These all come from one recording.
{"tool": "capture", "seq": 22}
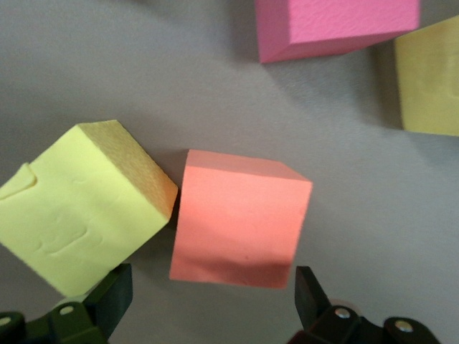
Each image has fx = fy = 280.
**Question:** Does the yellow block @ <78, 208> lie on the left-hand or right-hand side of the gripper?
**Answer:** Left

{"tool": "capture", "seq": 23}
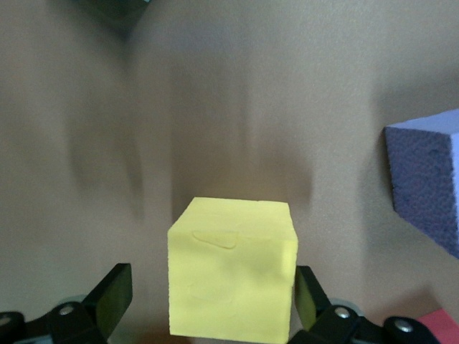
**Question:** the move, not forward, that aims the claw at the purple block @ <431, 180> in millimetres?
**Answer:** Right by 106 mm and up by 62 mm

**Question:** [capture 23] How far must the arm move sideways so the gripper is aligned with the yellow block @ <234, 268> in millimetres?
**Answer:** Right by 12 mm

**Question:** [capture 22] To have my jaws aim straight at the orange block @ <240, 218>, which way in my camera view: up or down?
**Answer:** Up

